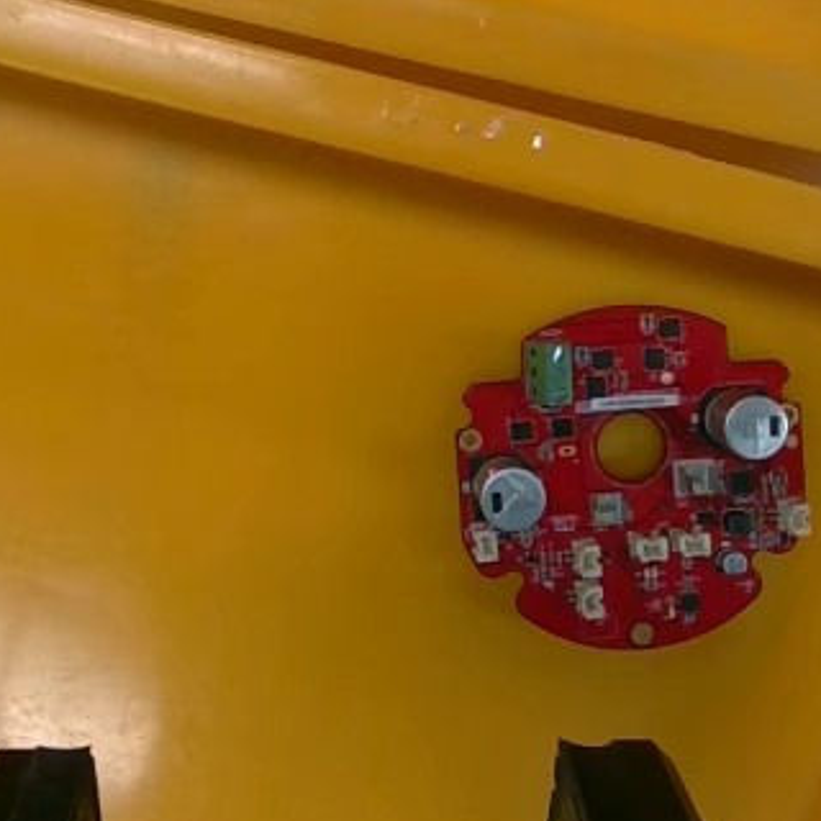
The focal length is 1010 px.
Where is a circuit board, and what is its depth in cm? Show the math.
Pixel: (629, 475)
Opposite edges: (617, 306), (646, 648)
Size in the image = √((646 - 617)² + (648 - 306)²) = 343 px
True size ≈ 9.2 cm
Depth = focal length · true size / size in the image = 1010 · 9.2 / 343 = 27.1 cm
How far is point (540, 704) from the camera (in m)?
0.29
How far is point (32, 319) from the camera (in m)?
0.27
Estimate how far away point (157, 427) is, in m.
0.27
